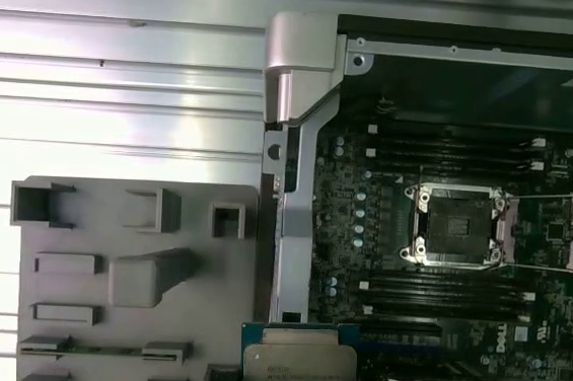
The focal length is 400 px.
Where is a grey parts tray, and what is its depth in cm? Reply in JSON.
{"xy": [139, 269], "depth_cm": 23.3}
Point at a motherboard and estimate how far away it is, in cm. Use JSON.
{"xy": [456, 238], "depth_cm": 36.3}
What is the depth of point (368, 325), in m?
0.36
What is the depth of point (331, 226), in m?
0.36
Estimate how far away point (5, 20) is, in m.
0.37
